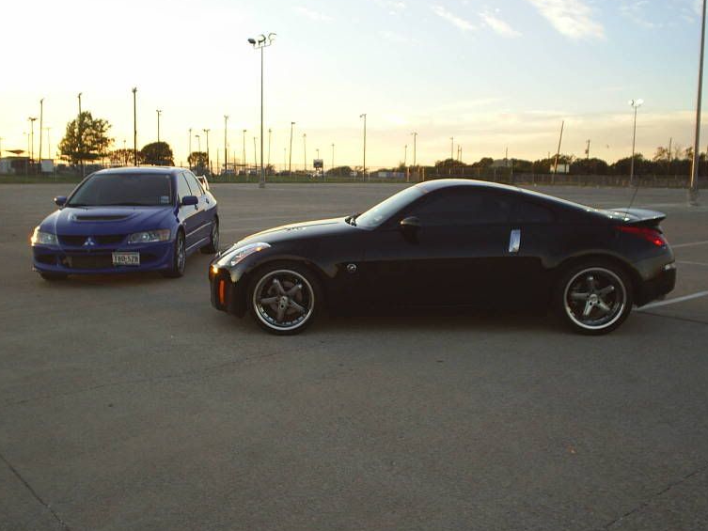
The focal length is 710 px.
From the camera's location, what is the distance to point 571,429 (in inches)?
157

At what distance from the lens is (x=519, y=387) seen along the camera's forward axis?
4712 millimetres

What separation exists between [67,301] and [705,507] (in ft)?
21.7

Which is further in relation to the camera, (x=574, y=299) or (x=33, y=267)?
(x=33, y=267)

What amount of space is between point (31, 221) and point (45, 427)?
1559 centimetres

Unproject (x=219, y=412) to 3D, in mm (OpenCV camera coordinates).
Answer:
(-808, 881, 4244)

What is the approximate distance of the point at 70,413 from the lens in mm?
4202

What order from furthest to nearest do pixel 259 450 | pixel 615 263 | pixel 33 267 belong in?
pixel 33 267 > pixel 615 263 > pixel 259 450

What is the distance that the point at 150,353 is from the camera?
554 cm

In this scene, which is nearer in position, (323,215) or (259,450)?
(259,450)

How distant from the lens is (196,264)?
10.6 metres

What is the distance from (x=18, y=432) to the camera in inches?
153

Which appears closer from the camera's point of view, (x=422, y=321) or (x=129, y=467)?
(x=129, y=467)

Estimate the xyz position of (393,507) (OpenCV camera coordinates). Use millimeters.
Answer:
(172, 1052, 3077)

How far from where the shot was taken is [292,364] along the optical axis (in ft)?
17.3

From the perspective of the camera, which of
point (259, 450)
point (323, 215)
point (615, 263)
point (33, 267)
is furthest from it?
point (323, 215)

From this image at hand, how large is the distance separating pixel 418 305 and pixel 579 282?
4.69 ft

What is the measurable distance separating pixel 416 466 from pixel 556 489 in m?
0.67

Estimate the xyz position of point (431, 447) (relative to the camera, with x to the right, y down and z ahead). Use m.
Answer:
(0.40, 0.96, 3.71)

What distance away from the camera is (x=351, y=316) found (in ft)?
21.5

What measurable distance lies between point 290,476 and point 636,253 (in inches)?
163

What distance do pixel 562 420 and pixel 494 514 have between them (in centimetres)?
128

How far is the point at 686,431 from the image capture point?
3.96m
